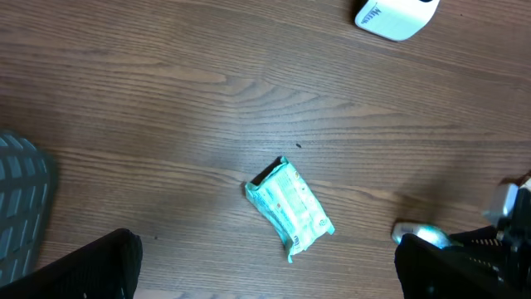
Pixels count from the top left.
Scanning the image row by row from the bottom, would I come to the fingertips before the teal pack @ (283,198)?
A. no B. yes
B. yes

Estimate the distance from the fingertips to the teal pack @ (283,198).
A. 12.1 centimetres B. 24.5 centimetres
B. 24.5 centimetres

